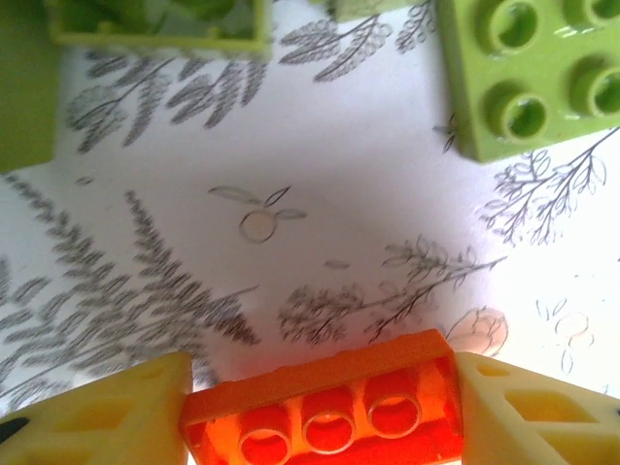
the desk at x=320, y=194 / the orange brick at x=320, y=417 distance: 5.2 centimeters
est. distance the spot at x=237, y=66 to the green brick at x=529, y=73: 5.7 centimeters
Euclidean the spot at x=235, y=322–the spot at x=102, y=329: 3.5 centimeters
estimated depth of the green brick at x=529, y=73: 6.9 centimeters
